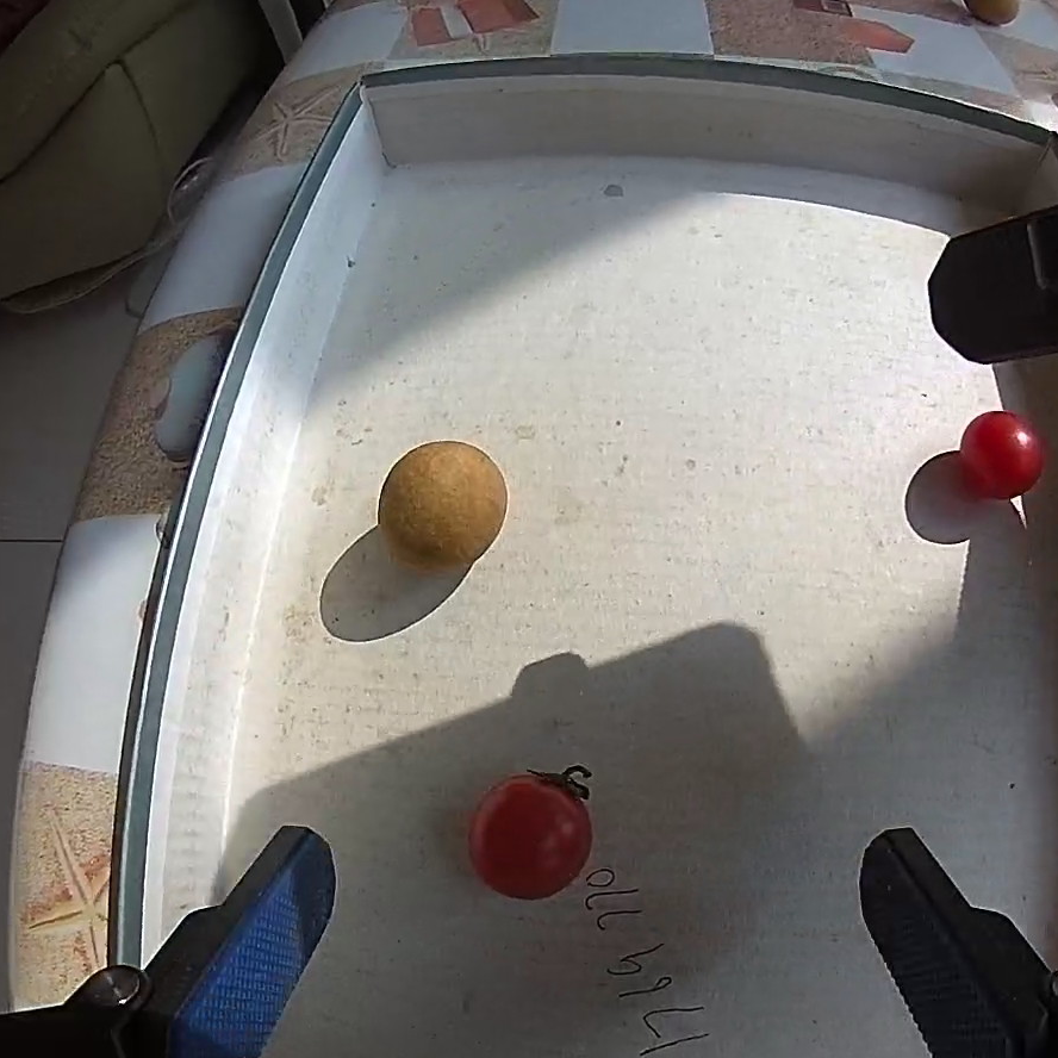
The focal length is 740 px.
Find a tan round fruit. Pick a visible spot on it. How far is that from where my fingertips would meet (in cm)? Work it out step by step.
Where the fingertips would meet: pixel (593, 823), depth ≈ 13.1 cm
Tan round fruit: pixel (446, 499), depth ≈ 13.3 cm
Ahead = object depth − fingertip depth = 13.3 − 13.1 = 0.2 cm
Right of the fingertips ≈ -2.7 cm
Down from the fingertips ≈ -5.9 cm
Distance = √(ahead² + right² + down²) = √(0.2² + (-2.7)² + (-5.9)²) = 6.5 cm
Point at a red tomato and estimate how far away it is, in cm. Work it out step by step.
Pixel: (531, 832)
Edge pixels: (527, 772), (533, 898)
Apparent span = √((533 − 527)² + (898 − 772)²) = 126 px
Real span ≈ 2.2 cm
Distance = focal length × real span ÷ apparent span = 740 × 2.2 ÷ 126 = 12.9 cm
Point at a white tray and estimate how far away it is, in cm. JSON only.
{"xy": [598, 273], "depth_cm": 17.4}
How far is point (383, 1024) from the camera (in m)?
0.129
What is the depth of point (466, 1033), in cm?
12.8
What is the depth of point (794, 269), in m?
0.172
